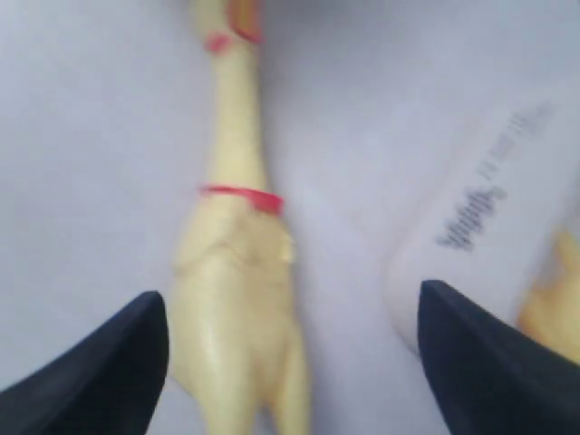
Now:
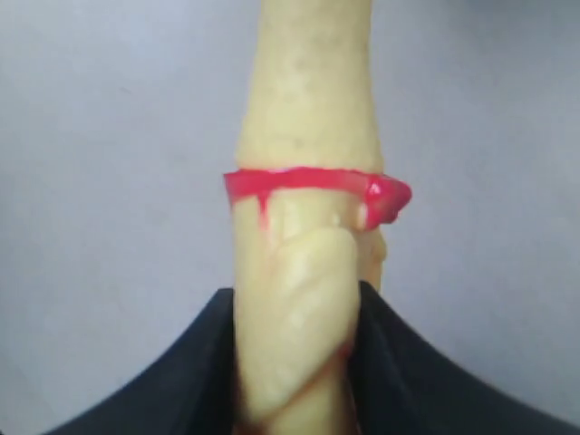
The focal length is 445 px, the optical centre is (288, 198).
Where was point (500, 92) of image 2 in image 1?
[280, 119]
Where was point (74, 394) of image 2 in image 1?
out of view
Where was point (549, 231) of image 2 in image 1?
[329, 236]
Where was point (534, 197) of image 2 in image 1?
[315, 207]
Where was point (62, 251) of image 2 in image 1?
out of view
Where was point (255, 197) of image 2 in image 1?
moved
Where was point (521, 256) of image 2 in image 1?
[309, 259]
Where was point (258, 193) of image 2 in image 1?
moved
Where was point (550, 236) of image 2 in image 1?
[330, 240]
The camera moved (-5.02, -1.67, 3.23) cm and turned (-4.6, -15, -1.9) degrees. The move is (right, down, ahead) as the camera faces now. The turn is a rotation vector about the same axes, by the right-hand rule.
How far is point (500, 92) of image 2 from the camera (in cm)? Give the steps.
In image 1: (280, 119)
Lens distortion: small
Corrected for the turn = (280, 119) rotated by (4.6, 15, 1.9) degrees = (403, 80)
Shift in x = 403 - 500 = -97 px
Pixels from centre = 403 - 288 = 115 px
Depth = (focal length * move right - pixels from centre * move ahead) / shift = (445 * (-5.02) - 115 * 3.23) / (-97) = (-2233.9 - 371.45) / (-97) = -2605.35 / (-97) = 26.9 cm
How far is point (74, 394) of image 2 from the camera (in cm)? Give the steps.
In image 1: out of view, so can't triangulate
Depth ≈ 30.4 cm
